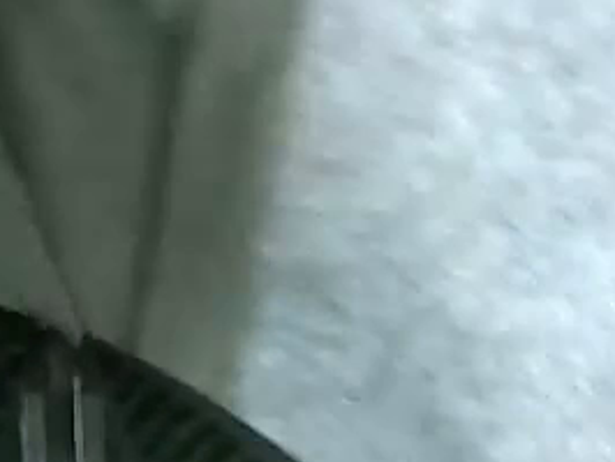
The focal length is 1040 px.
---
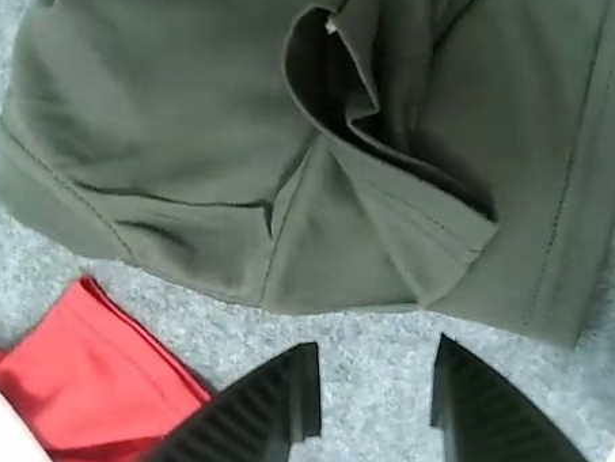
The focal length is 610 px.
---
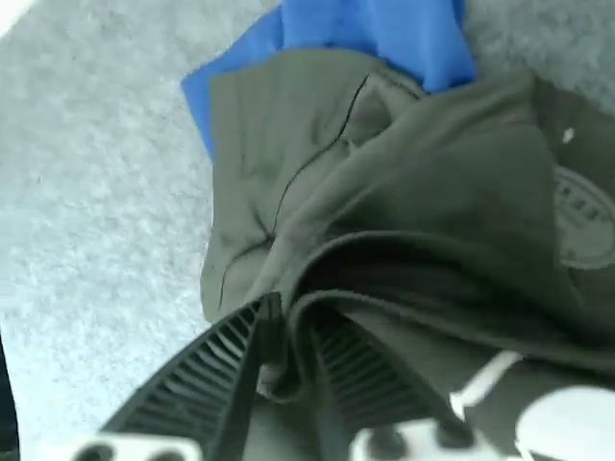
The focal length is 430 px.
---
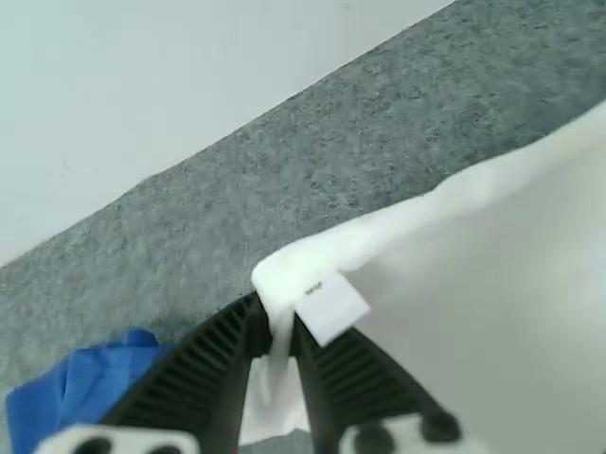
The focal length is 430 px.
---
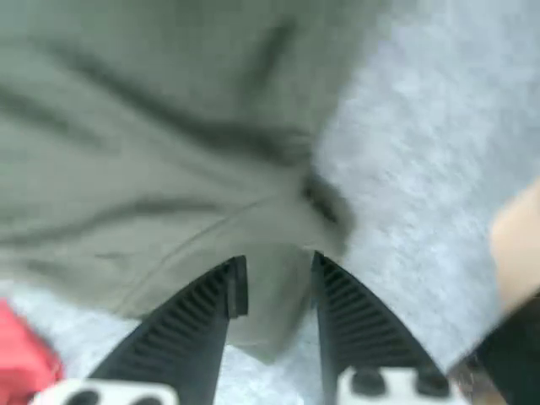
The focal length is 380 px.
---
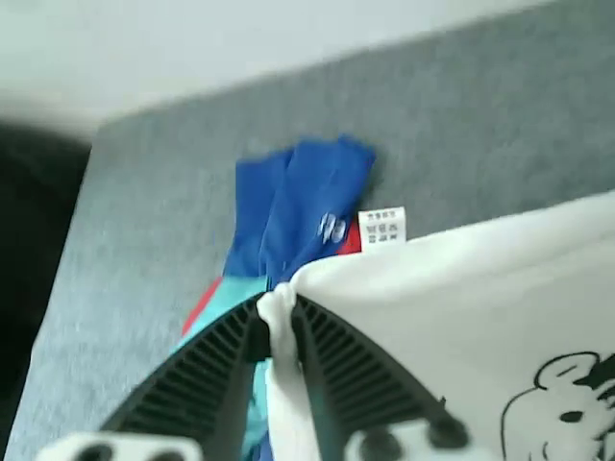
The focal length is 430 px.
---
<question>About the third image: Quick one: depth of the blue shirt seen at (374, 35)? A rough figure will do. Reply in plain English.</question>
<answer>Seen from the camera, the blue shirt seen at (374, 35) lies at a depth of 0.16 meters.</answer>
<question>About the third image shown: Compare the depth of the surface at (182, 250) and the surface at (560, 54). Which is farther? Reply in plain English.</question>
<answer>Seen from the camera, of the surface at (182, 250) and the surface at (560, 54) the further one is the surface at (182, 250).</answer>
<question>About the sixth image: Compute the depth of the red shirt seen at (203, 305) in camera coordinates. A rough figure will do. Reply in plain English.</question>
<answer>Looking through the camera, the red shirt seen at (203, 305) is about 0.41 meters away.</answer>
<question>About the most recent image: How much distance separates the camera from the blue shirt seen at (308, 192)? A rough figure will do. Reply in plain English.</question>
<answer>The blue shirt seen at (308, 192) lies at roughly 0.41 meters from the camera.</answer>
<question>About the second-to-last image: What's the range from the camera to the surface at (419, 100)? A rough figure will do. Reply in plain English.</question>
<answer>The camera's distance to the surface at (419, 100) comes out to 0.19 meters.</answer>
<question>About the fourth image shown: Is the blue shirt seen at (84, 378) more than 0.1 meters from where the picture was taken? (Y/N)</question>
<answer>Y.</answer>
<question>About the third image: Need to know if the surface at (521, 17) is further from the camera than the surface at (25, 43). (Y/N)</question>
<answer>N.</answer>
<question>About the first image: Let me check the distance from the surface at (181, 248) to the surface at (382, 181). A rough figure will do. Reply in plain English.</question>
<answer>Straight-line distance, the surface at (181, 248) to the surface at (382, 181): 0.04 meters.</answer>
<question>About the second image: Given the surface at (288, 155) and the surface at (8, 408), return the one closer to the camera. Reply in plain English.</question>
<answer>Of the surface at (288, 155) and the surface at (8, 408), the camera is closer to the surface at (288, 155).</answer>
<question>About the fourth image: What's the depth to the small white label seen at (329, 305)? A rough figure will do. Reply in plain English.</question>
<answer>The image puts the small white label seen at (329, 305) at a depth of 0.12 meters.</answer>
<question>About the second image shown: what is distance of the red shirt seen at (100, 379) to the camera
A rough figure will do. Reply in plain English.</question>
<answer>The estimated depth of the red shirt seen at (100, 379) from the camera is 0.26 meters.</answer>
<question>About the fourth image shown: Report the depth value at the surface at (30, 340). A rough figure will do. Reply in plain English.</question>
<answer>Seen from the camera, the surface at (30, 340) lies at a depth of 0.33 meters.</answer>
